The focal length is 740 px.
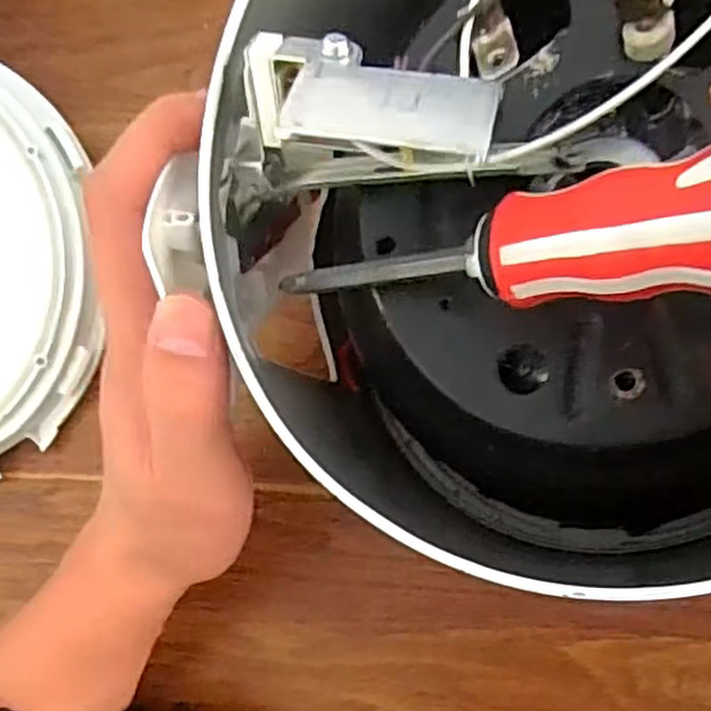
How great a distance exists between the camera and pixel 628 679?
0.28 metres

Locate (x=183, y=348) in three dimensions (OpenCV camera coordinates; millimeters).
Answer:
(-46, 1, 207)

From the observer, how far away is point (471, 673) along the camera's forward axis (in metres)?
0.30

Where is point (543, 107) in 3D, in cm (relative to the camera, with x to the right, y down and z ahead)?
(5.0, -6.1, 21.5)

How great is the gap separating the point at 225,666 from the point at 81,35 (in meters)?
0.32

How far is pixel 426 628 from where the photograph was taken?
0.31 m

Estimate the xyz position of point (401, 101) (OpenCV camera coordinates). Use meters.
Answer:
(0.011, -0.053, 0.184)

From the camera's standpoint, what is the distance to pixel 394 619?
31.2cm

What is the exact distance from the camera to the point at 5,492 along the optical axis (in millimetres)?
360

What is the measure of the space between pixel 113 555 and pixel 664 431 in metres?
0.18

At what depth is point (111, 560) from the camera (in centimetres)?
25.4

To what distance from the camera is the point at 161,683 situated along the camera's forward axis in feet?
1.05

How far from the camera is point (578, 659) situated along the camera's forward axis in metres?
0.29

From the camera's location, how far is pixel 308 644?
315 millimetres
